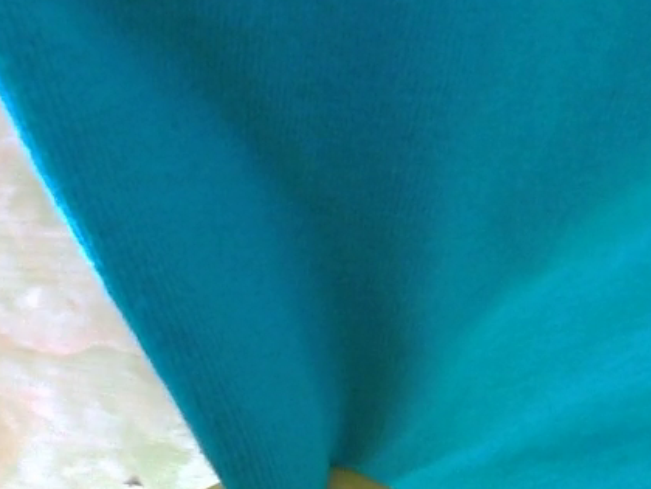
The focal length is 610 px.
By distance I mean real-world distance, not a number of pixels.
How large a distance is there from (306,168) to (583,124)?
0.053m

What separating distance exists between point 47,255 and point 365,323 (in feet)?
0.305

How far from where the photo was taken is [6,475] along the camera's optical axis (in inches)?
8.04

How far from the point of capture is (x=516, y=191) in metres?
0.122

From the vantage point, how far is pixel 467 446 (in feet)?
0.476

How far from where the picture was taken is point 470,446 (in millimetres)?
145

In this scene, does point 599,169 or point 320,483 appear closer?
point 320,483

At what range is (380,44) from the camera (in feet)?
0.376

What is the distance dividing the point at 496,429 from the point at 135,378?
0.330 ft

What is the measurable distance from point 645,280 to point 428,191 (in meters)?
0.051

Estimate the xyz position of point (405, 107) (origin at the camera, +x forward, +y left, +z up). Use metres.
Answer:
(0.118, -0.015, 0.026)

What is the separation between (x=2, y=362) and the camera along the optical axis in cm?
18.1

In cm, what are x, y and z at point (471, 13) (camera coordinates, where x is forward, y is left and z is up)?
(11.2, -2.6, 4.1)

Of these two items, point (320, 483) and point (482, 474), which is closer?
point (320, 483)

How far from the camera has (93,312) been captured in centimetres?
16.6

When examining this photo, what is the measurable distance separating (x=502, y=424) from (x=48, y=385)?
0.437 ft

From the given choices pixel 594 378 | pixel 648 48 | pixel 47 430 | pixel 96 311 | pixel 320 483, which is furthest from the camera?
pixel 47 430

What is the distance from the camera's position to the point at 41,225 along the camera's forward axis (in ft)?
0.516

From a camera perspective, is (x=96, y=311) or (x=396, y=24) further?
(x=96, y=311)

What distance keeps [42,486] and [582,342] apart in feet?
0.593

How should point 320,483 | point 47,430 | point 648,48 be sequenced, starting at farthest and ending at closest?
1. point 47,430
2. point 648,48
3. point 320,483

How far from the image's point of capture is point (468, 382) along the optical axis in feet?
0.447

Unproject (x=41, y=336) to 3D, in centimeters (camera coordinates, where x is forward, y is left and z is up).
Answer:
(17.4, 8.4, -2.7)
